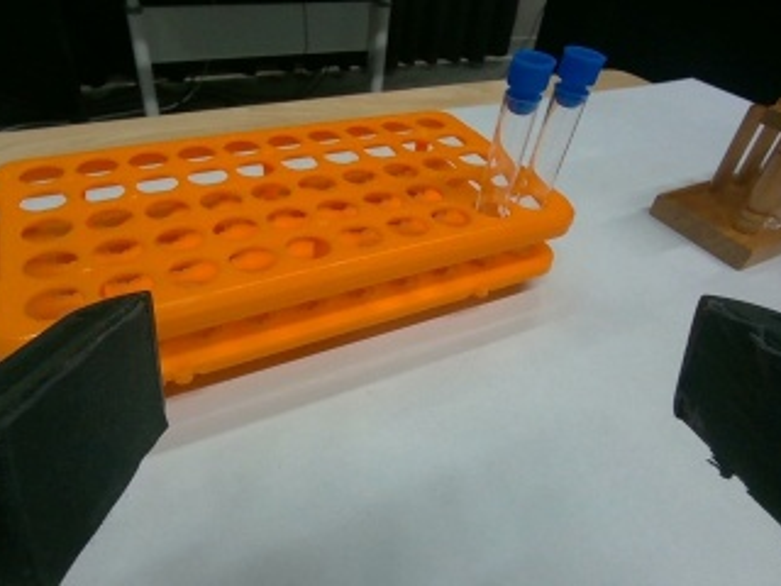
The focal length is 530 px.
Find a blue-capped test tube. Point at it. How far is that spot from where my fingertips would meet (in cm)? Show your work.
Where the fingertips would meet: at (413, 329), depth ≈ 11.4 cm
Blue-capped test tube: at (530, 67), depth ≈ 19.4 cm
Ahead = object depth − fingertip depth = 19.4 − 11.4 = 8.0 cm
Right of the fingertips ≈ 5.0 cm
Down from the fingertips ≈ -9.1 cm
Total distance = √(ahead² + right² + down²) = √(8.0² + 5.0² + (-9.1)²) = 13.1 cm
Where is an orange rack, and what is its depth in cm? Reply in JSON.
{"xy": [301, 233], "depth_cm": 21.5}
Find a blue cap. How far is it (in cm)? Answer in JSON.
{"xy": [582, 62], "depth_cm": 20.3}
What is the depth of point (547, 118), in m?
0.223
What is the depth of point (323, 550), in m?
0.168
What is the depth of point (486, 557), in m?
0.171
